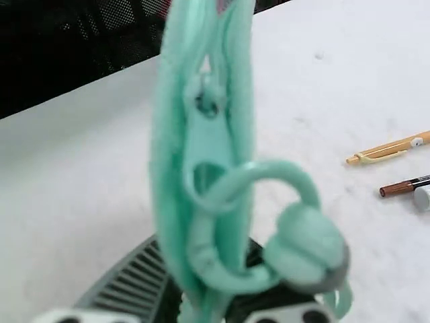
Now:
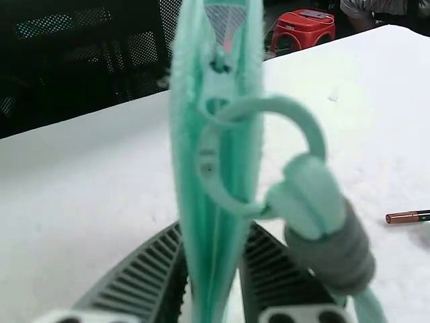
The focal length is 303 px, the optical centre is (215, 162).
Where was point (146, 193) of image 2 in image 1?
[135, 178]
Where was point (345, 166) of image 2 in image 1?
[336, 133]
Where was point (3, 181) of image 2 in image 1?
out of view
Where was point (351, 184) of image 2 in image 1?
[343, 152]
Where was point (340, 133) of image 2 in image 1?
[332, 96]
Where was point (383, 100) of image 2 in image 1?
[376, 54]
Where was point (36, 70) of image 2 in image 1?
[6, 46]
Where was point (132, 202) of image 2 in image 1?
[121, 189]
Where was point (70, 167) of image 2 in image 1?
[54, 155]
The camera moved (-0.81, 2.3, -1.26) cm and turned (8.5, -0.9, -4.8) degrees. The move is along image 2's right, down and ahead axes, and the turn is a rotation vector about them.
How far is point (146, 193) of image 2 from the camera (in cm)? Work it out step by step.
Same point in image 1: (135, 178)
Lens distortion: small
Without the rotation = (135, 178) rotated by (-8.5, 0.9, 4.8) degrees = (136, 217)
Disparity in y = 217 − 193 = 24 px
Pixels from centre = 217 − 162 = 55 px
Depth = (focal length × move down − pixels from centre × move ahead) ÷ disparity = (303 × 2.3 − 55 × (-1.26)) ÷ 24 = (696.9 − (-69.3)) ÷ 24 = 766.2 ÷ 24 = 31.9 cm
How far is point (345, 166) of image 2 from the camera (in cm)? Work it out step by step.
Same point in image 1: (336, 133)
Lens distortion: small
Without the rotation = (336, 133) rotated by (-8.5, 0.9, 4.8) degrees = (342, 188)
Disparity in y = 188 − 166 = 22 px
Pixels from centre = 188 − 162 = 26 px
Depth = (focal length × move down − pixels from centre × move ahead) ÷ disparity = (303 × 2.3 − 26 × (-1.26)) ÷ 22 = (696.9 − (-32.76)) ÷ 22 = 729.66 ÷ 22 = 33.2 cm
